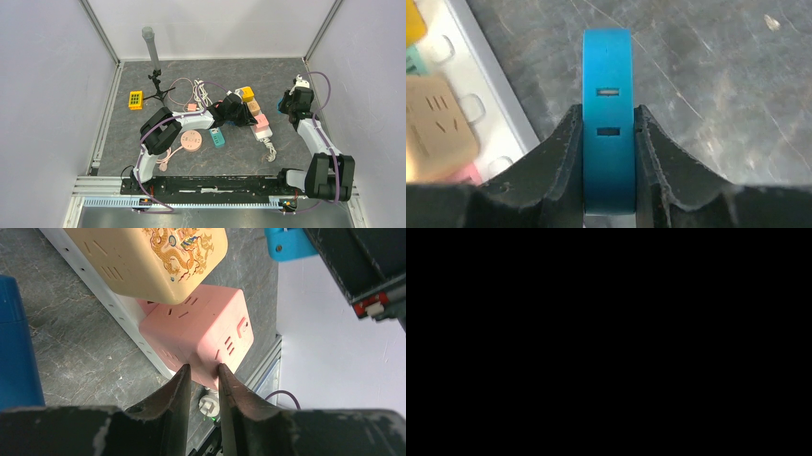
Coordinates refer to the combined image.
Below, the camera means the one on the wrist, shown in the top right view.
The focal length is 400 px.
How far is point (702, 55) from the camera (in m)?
0.248
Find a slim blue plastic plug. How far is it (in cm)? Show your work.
Location: (607, 67)
Edge pixels: (606, 28), (610, 214)
Span in pixels = sqrt((610 - 606)**2 + (214 - 28)**2) = 186 px
Actual span ~ 5.9 cm
Depth = focal length * actual span / span in pixels = 400 * 5.9 / 186 = 12.7 cm
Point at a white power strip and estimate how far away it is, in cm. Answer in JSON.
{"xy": [459, 52], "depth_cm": 24.1}
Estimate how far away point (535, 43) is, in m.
0.266
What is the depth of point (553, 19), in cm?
26.4
